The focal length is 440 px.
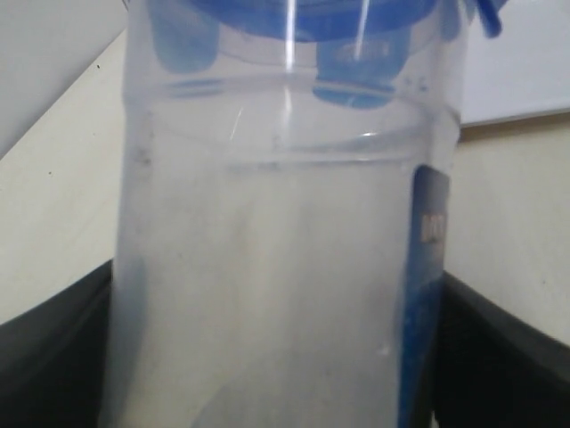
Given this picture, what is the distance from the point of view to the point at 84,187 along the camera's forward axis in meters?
0.341

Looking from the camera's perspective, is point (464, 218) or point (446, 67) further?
point (446, 67)

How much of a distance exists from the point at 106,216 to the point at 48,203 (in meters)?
0.071

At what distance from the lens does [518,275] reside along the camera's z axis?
0.176 m

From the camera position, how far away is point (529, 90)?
25.8 centimetres

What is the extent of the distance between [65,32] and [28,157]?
0.217 meters

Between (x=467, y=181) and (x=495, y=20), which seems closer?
(x=467, y=181)

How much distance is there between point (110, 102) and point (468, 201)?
378 mm

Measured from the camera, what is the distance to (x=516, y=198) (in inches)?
8.06

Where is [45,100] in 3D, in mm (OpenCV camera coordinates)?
(-273, -108, 509)

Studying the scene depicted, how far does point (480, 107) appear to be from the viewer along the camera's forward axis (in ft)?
0.854

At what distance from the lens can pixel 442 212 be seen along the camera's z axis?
213 millimetres

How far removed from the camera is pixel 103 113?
1.446ft

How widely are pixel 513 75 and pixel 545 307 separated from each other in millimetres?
165

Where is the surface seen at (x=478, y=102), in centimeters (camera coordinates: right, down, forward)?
(11.7, -5.4, 26.4)

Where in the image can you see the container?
(285,267)

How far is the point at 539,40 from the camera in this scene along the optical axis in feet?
0.961
